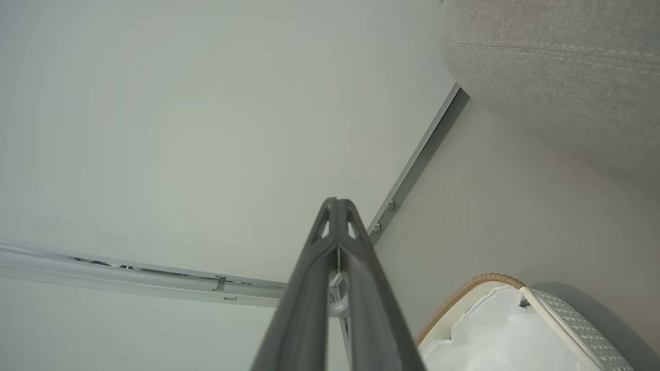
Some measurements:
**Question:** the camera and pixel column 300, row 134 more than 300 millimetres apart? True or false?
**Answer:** True.

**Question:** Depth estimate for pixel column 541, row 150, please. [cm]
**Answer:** 46.6 centimetres.

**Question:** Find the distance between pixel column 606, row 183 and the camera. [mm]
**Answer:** Maybe 364 millimetres.

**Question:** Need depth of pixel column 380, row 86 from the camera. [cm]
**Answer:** Estimated at 60.1 centimetres.

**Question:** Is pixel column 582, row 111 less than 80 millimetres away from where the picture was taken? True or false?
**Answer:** False.

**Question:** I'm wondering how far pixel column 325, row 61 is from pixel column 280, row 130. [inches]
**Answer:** Straight line: 7.5 inches.

